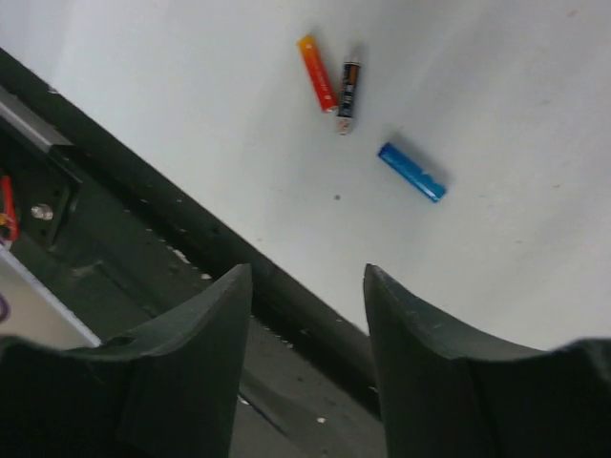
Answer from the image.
Q: Is the closest approach of the TCP's axis to the blue battery at pixel (404,166) within 3 centimetres? Write 1 for yes and 0 for no.
A: 0
Q: How much does the wrist need to advance for the fingertips to be even with the red-orange battery at pixel (306,45)? Tell me briefly.
A: The axial distance from the jaws to the red-orange battery at pixel (306,45) is 13.4 centimetres.
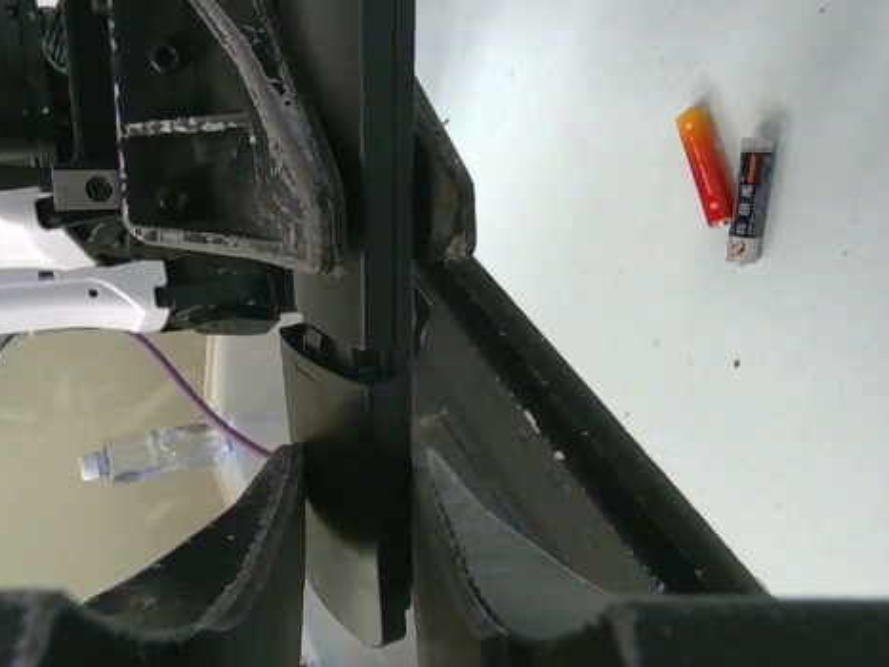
Q: How much does the wrist need to advance for the fingertips to be even with the dark battery at pixel (746,231)? Tell me briefly.
A: The axial distance from the jaws to the dark battery at pixel (746,231) is 11.6 centimetres.
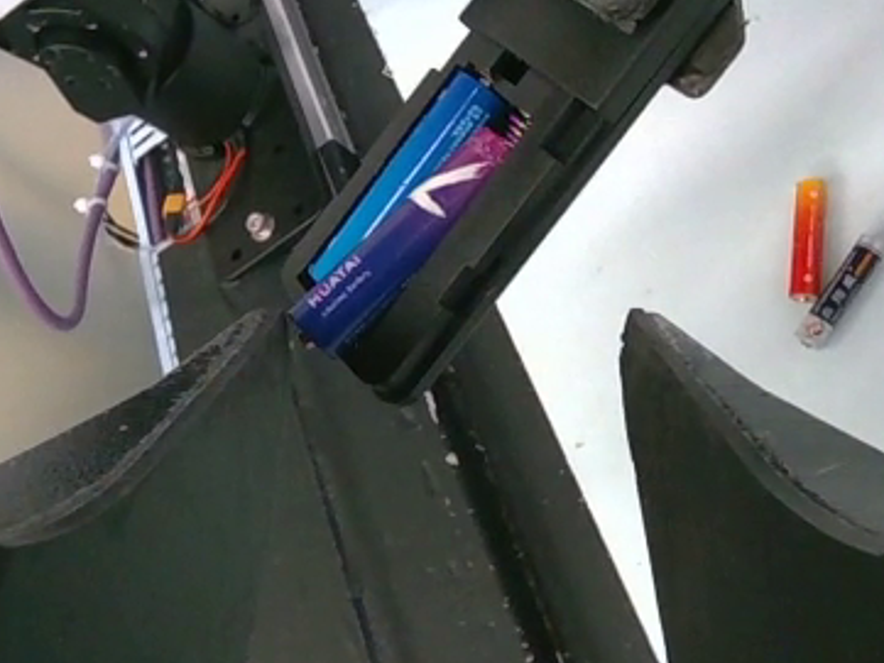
Q: How much does the wrist need to advance for the fingertips to be even with the dark battery at pixel (860,262)? Tell me briefly.
A: The axial distance from the jaws to the dark battery at pixel (860,262) is 10.8 centimetres.
